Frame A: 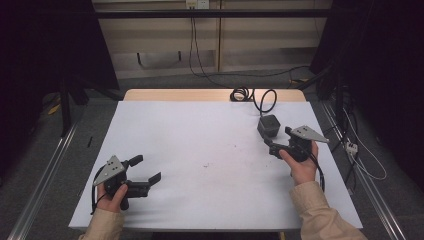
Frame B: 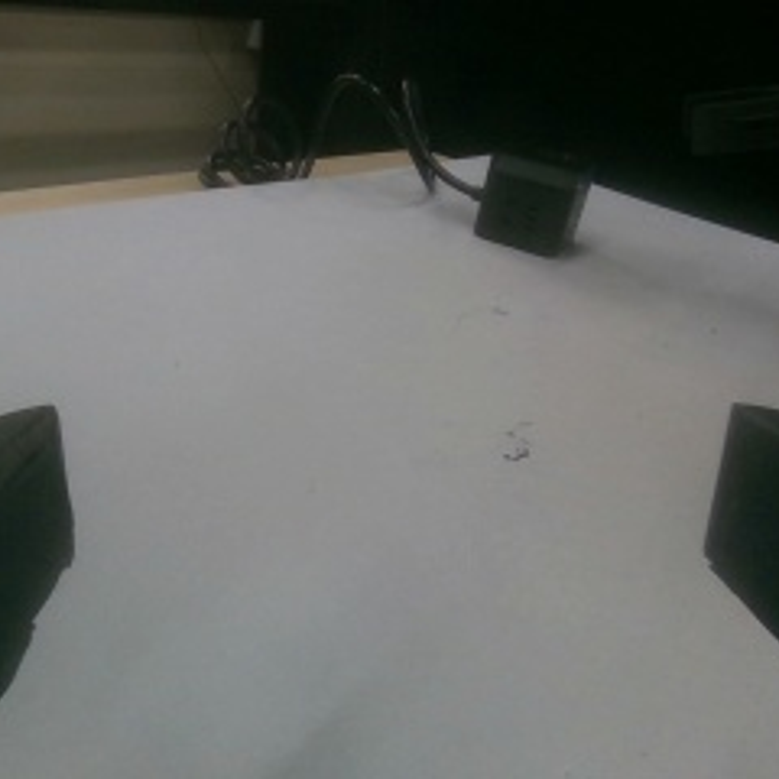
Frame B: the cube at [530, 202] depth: 45.1 centimeters.
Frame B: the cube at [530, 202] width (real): 6.4 centimeters.
